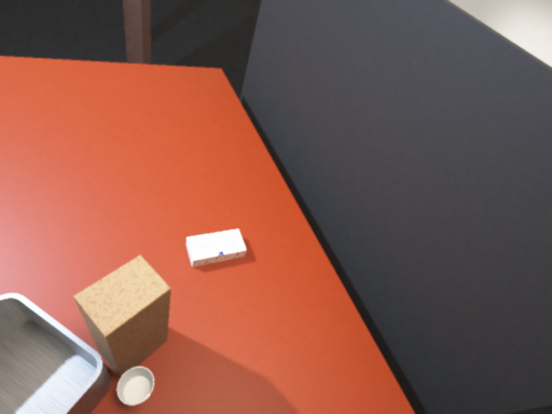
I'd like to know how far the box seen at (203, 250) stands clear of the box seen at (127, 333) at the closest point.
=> 4.5 inches
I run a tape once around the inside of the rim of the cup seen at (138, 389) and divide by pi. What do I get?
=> 1.7 inches
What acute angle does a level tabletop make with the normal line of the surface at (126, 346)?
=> 0°
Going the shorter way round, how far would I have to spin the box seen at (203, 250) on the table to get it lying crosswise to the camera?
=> 22°
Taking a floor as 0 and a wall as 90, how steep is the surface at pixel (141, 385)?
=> 0°
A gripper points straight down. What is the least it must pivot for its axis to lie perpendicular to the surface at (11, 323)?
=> 90°
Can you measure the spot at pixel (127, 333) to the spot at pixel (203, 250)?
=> 9.8 inches
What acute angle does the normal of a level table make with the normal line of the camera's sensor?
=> 43°
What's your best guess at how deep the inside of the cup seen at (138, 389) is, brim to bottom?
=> 1.3 inches
